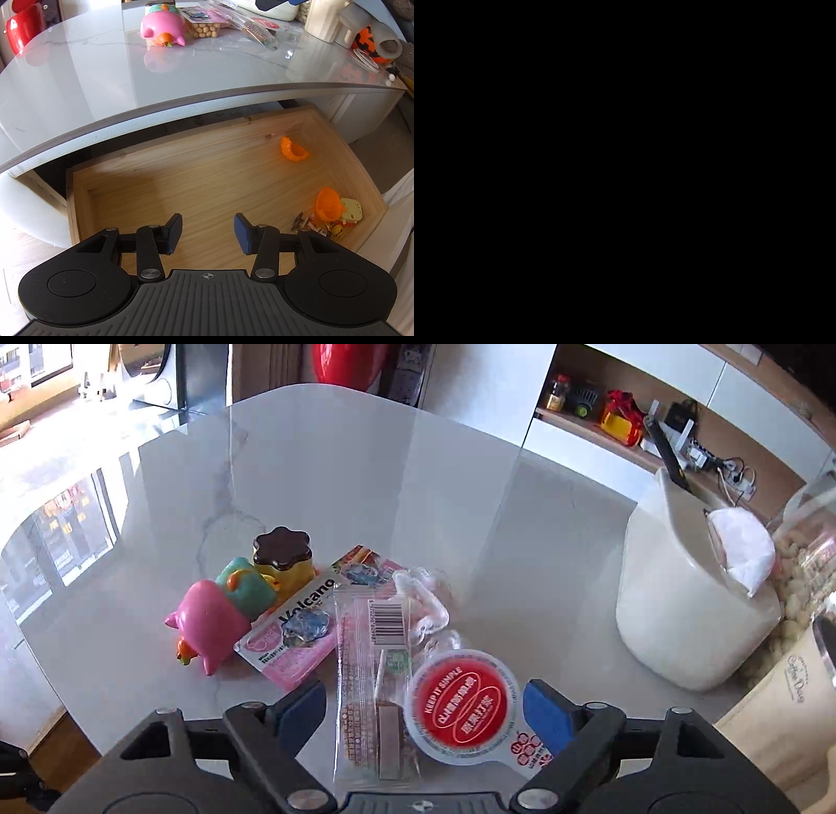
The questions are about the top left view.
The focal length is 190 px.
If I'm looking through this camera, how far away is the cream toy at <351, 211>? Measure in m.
0.225 metres
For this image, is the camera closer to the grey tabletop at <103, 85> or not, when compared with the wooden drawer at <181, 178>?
yes
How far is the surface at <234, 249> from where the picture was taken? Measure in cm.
22.5 centimetres
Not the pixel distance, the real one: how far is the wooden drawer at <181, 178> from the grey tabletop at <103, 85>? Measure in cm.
16.6 centimetres
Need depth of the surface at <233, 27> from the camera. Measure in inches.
7.8 inches
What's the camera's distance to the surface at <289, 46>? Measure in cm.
20.5 centimetres
